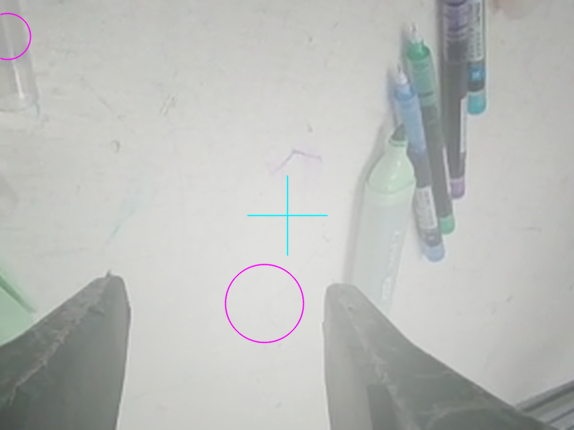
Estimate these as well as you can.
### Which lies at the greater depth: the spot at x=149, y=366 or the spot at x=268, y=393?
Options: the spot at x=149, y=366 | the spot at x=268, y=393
the spot at x=268, y=393

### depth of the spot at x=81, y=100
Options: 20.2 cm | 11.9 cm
20.2 cm

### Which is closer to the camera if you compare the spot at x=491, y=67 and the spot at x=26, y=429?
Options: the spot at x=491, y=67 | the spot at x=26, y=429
the spot at x=26, y=429

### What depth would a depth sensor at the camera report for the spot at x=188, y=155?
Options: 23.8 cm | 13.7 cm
23.8 cm

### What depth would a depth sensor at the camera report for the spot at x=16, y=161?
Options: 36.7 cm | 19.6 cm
19.6 cm

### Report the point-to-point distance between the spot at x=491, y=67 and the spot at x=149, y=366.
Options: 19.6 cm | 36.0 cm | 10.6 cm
19.6 cm

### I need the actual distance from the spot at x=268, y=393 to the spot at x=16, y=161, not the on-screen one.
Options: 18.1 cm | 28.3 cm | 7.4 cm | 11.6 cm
18.1 cm

